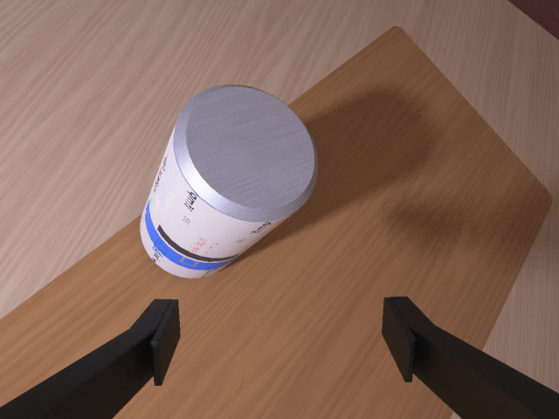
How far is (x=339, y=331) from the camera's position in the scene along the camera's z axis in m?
0.301

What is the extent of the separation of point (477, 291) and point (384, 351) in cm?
11.8

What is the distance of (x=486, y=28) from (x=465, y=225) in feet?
0.980

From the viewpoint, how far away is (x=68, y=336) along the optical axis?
9.14 inches

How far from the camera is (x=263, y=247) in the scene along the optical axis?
0.982 feet

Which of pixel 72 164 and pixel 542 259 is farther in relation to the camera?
pixel 542 259

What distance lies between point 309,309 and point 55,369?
16.0cm

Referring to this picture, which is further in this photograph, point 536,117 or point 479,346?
point 536,117

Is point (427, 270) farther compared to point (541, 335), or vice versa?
point (541, 335)

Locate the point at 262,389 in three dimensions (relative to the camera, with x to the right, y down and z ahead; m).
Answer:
(-0.011, 0.114, 0.265)

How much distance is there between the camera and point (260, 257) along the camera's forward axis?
0.296 meters

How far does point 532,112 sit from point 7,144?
1.781 ft

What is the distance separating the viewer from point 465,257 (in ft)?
1.240

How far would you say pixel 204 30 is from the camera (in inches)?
13.66

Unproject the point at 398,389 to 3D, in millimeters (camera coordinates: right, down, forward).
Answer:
(86, 131, 304)

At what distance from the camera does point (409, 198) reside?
0.374 m

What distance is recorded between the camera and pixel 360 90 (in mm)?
398
